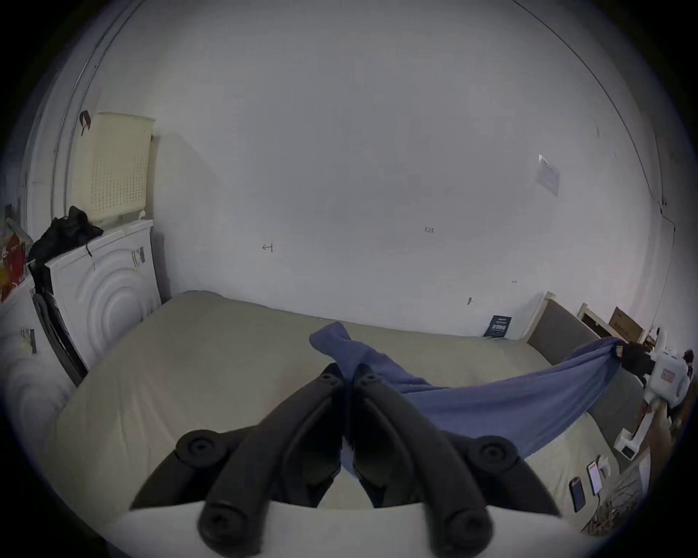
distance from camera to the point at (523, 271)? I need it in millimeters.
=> roughly 873 mm
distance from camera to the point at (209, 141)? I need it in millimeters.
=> roughly 606 mm
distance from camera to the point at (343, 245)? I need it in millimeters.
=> roughly 810 mm
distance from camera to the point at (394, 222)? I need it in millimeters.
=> roughly 778 mm
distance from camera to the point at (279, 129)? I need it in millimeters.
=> roughly 616 mm
